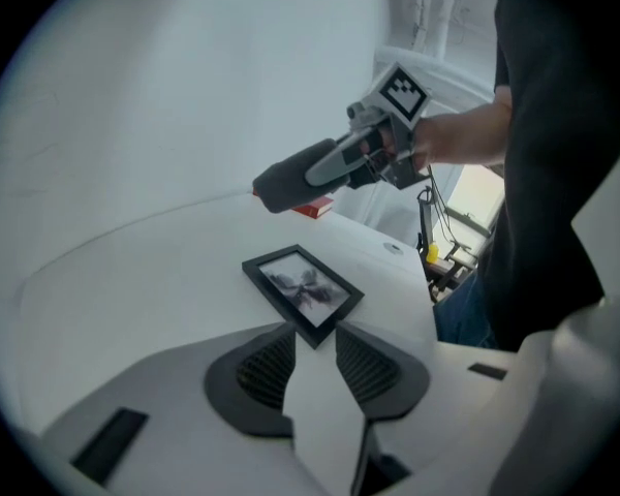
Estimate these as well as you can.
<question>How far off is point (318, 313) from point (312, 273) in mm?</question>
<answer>74 mm</answer>
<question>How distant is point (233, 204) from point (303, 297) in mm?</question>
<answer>362 mm</answer>
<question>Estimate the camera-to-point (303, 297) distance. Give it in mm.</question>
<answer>205 mm</answer>
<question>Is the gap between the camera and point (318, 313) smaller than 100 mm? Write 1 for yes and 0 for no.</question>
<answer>0</answer>
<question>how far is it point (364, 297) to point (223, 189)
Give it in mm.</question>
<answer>482 mm</answer>
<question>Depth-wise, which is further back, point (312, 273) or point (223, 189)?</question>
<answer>Point (223, 189)</answer>
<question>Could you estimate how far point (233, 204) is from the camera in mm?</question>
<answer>421 mm</answer>
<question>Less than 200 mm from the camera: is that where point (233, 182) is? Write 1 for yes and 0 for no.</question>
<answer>0</answer>
